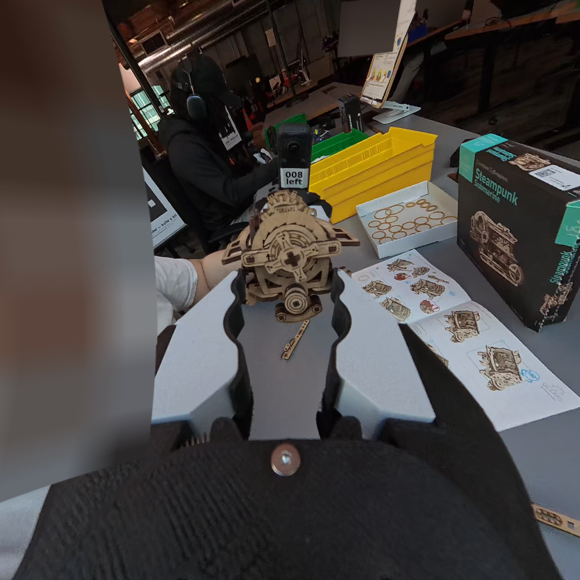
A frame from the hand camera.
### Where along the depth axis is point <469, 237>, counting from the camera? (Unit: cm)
38.1 centimetres

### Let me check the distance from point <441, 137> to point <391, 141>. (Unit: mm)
199 millimetres

